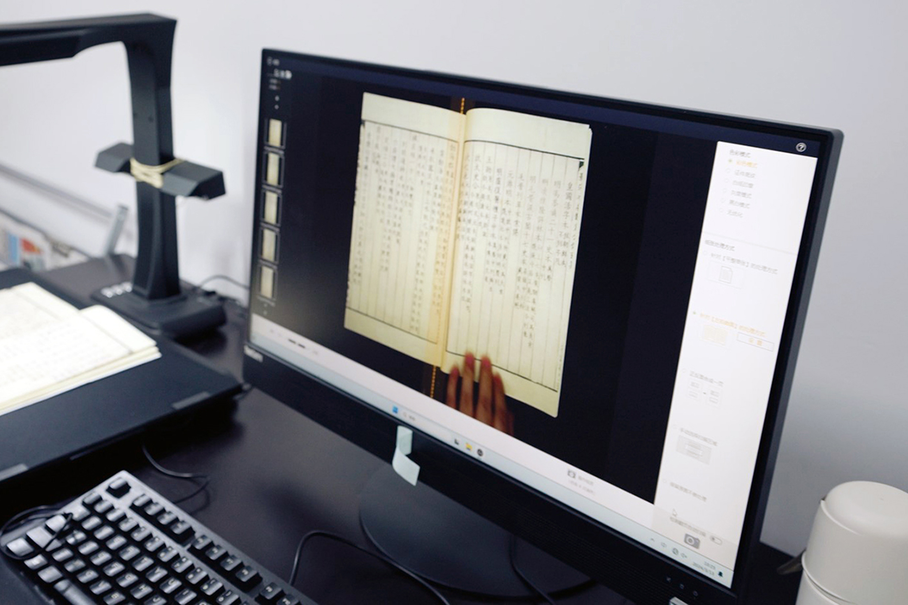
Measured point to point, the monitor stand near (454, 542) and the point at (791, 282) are 313 millimeters apart.
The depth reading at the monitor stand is 768 millimeters.
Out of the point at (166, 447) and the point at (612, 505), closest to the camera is the point at (612, 505).
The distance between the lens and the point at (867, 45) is 697 millimeters.
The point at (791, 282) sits 564 millimeters from the camera.
